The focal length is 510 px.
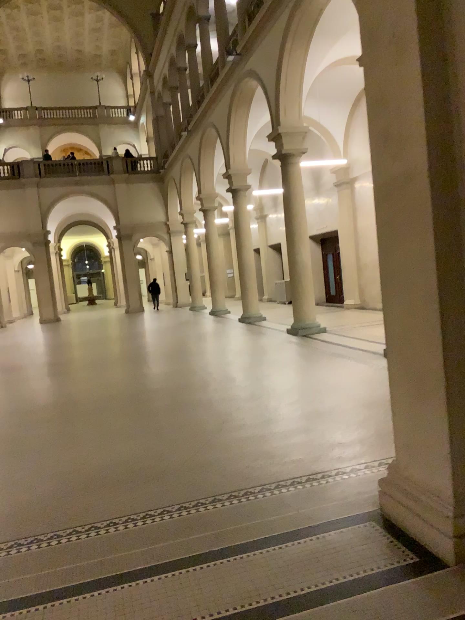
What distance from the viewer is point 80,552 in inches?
124

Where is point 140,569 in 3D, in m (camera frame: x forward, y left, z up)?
(2.91, 0.51, -1.50)

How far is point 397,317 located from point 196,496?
1.97 m

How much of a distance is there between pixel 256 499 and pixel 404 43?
2997 millimetres

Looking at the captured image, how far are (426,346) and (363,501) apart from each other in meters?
1.26

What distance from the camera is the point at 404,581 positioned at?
8.45ft

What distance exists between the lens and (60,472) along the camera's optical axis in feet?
14.8

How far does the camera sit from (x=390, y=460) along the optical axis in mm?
3658

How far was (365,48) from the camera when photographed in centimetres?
312

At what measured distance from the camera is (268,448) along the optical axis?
4598 millimetres

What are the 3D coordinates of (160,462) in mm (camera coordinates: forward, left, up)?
(4527, 629, -1401)

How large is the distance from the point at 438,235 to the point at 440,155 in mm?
415

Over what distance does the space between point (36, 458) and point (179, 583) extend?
265 centimetres

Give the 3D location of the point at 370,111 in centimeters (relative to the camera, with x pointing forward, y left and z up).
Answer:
(306, -83, 114)

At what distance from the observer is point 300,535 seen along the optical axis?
3.09m

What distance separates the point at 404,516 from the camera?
302cm

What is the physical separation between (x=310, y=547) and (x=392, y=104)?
8.34 ft

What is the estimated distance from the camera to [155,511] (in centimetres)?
364
